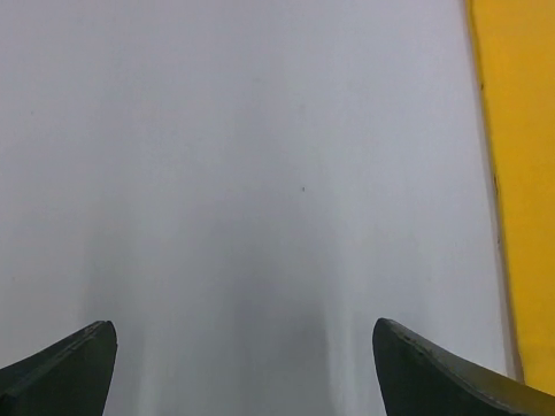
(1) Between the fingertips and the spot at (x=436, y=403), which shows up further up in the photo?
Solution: the fingertips
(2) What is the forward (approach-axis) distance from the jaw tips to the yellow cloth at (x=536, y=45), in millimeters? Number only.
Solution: 135
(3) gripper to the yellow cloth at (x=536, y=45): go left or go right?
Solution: right
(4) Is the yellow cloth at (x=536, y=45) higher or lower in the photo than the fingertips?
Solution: higher
